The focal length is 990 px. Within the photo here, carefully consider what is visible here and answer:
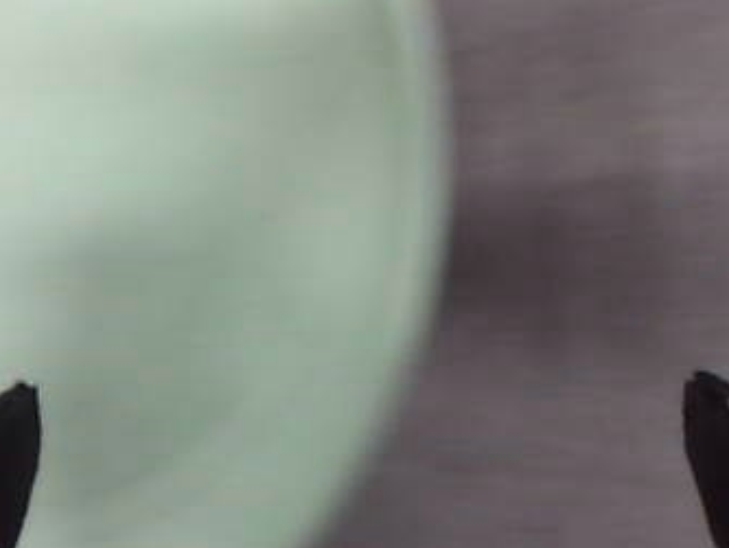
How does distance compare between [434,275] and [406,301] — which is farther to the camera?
[434,275]

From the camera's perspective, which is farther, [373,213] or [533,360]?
[533,360]

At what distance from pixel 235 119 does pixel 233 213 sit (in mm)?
20

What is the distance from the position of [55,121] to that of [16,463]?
10.4 cm

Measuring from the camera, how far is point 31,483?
0.129m

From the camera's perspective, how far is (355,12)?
0.203 meters

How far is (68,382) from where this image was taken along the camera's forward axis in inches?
8.54

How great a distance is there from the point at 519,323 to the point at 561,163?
0.185 feet

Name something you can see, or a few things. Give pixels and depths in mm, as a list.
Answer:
- green plate (22, 167): 210 mm

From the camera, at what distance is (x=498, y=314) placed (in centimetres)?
34.4

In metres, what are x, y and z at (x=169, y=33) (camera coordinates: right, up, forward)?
(-0.041, 0.050, 0.206)

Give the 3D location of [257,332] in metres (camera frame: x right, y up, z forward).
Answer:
(-0.023, -0.012, 0.210)

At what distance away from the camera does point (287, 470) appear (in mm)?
208

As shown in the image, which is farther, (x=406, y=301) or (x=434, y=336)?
(x=434, y=336)

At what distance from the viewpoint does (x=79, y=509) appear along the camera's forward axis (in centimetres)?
21.8

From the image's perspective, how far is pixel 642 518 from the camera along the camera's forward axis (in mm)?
326

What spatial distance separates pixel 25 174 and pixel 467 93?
0.175m

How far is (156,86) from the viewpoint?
0.680 feet
